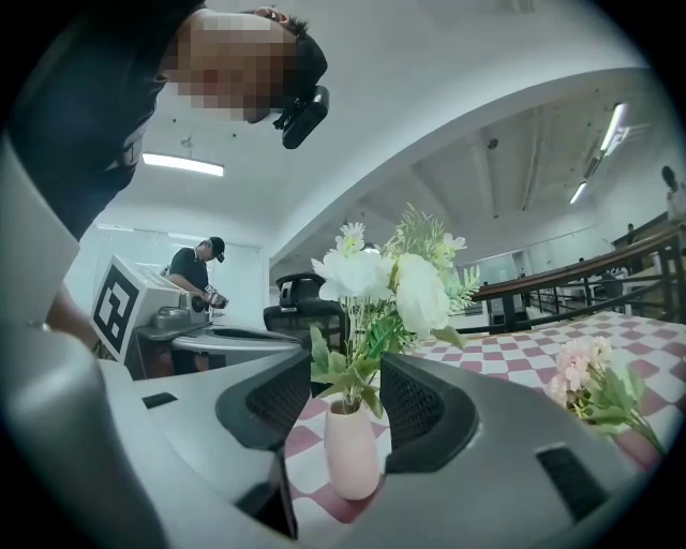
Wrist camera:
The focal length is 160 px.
Tell me the distance between the spot at pixel <321, 153> and the spot at pixel <480, 368>. Use metres. A rough figure will do.
=> 3.1
Find the depth of the spot at pixel <387, 172>. Use metres. A rough figure will do.
=> 1.5
how far between the spot at pixel <372, 134> and the spot at pixel <248, 213>
Use metres. A rough figure will do.
=> 3.3
What's the distance from my viewpoint to the spot at pixel <239, 226> in metres? A rough figure will do.
=> 3.3
Let me know the depth of the spot at pixel <372, 134>. Use metres. A rough figure will do.
=> 1.6
Depth of the spot at pixel <270, 325> from the viewer in metres? A rough figure will do.
=> 0.9
Is the spot at pixel <321, 153> located more distant from the camera compared to the spot at pixel <248, 213>? Yes or no?
=> no
Tell me if the spot at pixel <480, 368> is nearer to the camera than 0.23m. Yes or no?
=> no
